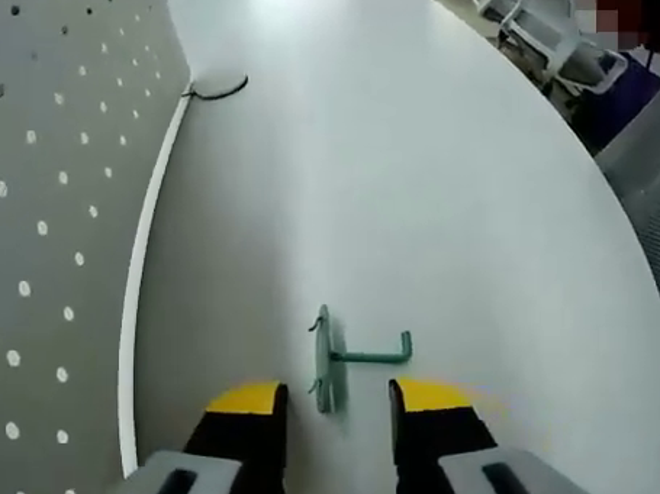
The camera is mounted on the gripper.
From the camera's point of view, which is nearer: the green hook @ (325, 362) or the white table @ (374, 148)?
The green hook, I think.
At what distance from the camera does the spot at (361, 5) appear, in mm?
It's 356 mm away.
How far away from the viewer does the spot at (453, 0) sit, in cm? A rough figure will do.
It's roughly 232 cm from the lens.
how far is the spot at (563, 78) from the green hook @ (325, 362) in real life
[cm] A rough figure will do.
Approximately 143 cm.
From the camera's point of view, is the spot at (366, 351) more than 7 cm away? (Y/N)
Y
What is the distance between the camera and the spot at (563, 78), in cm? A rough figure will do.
The depth is 86 cm.
